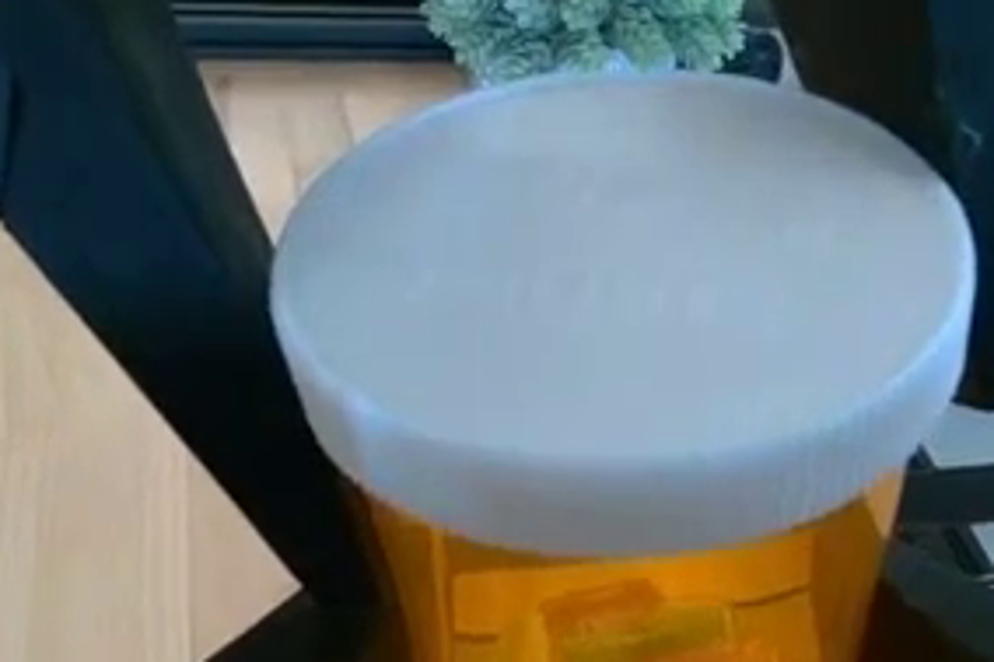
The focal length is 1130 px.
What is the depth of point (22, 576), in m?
0.346
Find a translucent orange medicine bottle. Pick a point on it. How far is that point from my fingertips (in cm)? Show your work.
Where the fingertips would meet: pixel (646, 581), depth ≈ 10.9 cm
Translucent orange medicine bottle: pixel (628, 271), depth ≈ 8.0 cm
Ahead = object depth - fingertip depth = 8.0 - 10.9 = -2.9 cm
Right of the fingertips ≈ -0.4 cm
Down from the fingertips ≈ -2.7 cm
Distance = sqrt(ahead^2 + right^2 + down^2) = sqrt((-2.9)^2 + (-0.4)^2 + (-2.7)^2) = 4.0 cm
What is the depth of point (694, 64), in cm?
49.1
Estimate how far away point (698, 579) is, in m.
0.079
